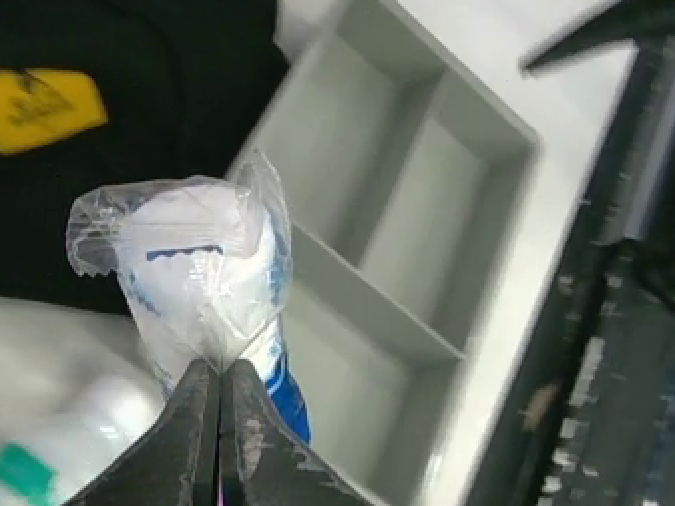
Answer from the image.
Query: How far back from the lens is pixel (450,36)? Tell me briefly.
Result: 48.6 cm or so.
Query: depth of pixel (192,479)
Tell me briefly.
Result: Close to 8.5 cm.
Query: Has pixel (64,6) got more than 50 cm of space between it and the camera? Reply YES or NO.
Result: NO
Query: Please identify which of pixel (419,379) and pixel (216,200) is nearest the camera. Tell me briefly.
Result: It's pixel (216,200).
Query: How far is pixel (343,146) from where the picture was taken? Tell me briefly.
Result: I'd estimate 40.6 cm.
